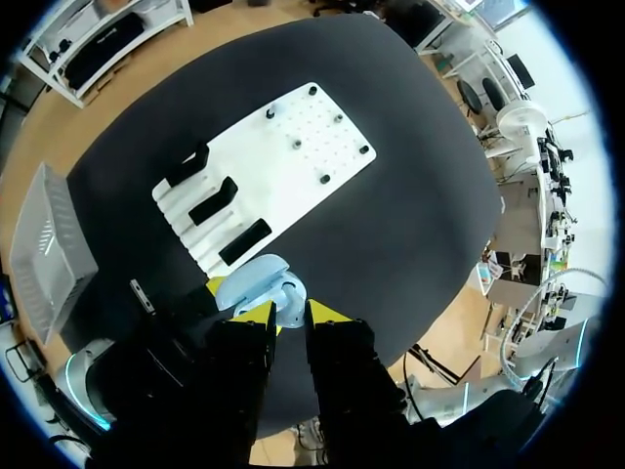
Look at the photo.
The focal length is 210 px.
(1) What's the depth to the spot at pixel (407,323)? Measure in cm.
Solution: The spot at pixel (407,323) sits about 31 cm away.
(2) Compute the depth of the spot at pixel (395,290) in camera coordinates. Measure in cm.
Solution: Roughly 30 cm.
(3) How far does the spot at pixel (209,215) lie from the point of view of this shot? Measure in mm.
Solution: 229 mm or so.
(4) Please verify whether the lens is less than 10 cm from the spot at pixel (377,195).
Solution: No.
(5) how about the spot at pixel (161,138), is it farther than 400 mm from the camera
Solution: No.
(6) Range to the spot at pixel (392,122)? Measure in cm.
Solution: Around 30 cm.
